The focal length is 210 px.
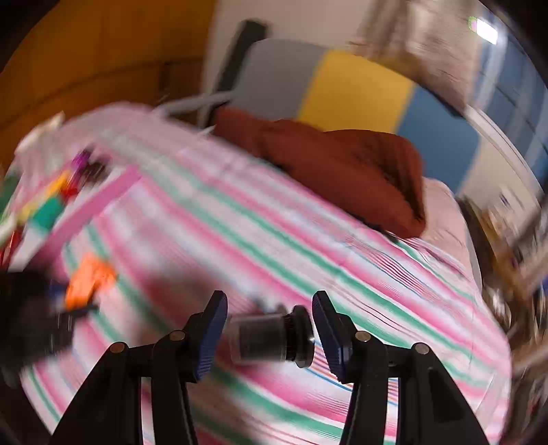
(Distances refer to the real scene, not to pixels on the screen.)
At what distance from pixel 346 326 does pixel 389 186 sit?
1.161 feet

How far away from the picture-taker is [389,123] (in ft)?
2.067

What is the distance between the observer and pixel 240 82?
2.687 ft

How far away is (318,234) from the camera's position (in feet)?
0.994

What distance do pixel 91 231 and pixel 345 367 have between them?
31.7cm

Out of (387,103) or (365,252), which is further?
(387,103)

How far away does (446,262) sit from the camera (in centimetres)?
33.9

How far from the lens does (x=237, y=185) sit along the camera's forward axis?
0.336 m

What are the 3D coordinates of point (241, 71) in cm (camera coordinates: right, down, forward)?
(-13.6, -82.3, 78.8)

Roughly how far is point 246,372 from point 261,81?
104.9 cm

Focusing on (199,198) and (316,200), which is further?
(316,200)

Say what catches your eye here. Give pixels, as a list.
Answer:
- black cap (302, 337)
- orange cubes (87, 281)

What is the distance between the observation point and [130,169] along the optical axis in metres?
0.260

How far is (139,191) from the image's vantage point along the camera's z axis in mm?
281

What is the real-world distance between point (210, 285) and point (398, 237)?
31.4 centimetres

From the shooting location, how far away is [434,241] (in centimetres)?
37.7

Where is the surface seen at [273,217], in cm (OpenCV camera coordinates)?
(0.6, -3.0, 30.4)

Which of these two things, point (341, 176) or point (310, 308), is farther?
point (341, 176)
